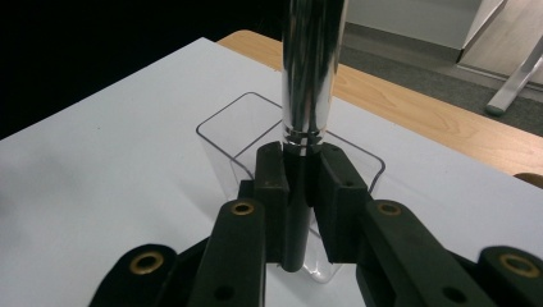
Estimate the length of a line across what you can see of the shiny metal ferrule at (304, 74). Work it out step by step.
True size ≈ 1.4 cm
Edge pixels: (284, 72), (333, 79)
Apparent size = sqrt((333 - 284)^2 + (79 - 72)^2) = 49 px
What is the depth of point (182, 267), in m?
0.06
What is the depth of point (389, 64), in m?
1.57
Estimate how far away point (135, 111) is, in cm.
40.5
